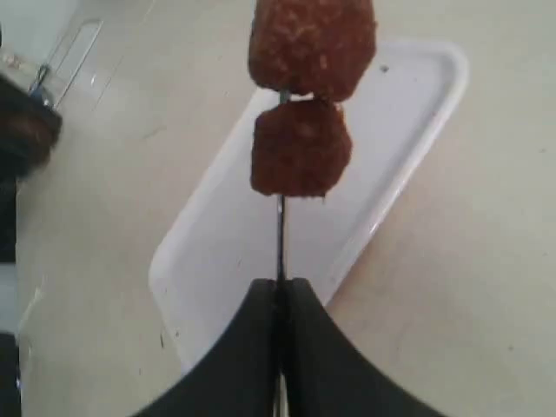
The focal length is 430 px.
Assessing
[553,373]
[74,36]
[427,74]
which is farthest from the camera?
[74,36]

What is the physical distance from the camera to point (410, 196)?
224 millimetres

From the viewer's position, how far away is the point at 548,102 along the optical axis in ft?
0.630

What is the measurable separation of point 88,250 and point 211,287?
0.973ft

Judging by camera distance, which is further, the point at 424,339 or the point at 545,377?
the point at 424,339

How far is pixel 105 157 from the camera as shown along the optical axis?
0.659m

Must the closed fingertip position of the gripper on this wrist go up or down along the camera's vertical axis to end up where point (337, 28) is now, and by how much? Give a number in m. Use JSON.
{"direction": "up", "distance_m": 0.071}

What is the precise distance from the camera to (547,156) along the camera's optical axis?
18.3 centimetres

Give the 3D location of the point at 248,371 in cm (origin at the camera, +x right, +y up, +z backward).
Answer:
(-0.5, -3.1, -7.4)

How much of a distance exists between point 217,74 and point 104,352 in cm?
30.4

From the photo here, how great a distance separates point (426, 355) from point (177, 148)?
359 millimetres

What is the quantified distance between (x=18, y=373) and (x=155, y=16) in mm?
614

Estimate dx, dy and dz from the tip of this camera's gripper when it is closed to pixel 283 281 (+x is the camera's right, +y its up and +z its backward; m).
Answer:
(0.000, 0.010, 0.005)

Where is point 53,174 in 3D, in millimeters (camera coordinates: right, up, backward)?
(-454, 36, -880)

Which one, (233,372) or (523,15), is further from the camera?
(523,15)

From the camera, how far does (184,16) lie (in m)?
0.661

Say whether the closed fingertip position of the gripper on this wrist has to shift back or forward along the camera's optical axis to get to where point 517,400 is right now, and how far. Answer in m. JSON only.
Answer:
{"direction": "forward", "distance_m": 0.035}

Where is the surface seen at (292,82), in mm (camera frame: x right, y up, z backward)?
(4, 26, -101)

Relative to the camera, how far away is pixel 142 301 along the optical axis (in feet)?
1.267

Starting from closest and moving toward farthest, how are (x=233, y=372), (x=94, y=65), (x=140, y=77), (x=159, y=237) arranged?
1. (x=233, y=372)
2. (x=159, y=237)
3. (x=140, y=77)
4. (x=94, y=65)

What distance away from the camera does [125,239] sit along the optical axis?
47.3 centimetres

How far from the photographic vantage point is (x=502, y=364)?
163 mm

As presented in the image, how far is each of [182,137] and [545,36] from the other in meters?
0.357

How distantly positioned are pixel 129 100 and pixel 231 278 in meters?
0.489

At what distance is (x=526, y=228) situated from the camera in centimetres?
17.7

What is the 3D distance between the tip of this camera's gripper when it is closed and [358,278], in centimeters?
11.5

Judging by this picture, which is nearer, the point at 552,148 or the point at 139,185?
the point at 552,148
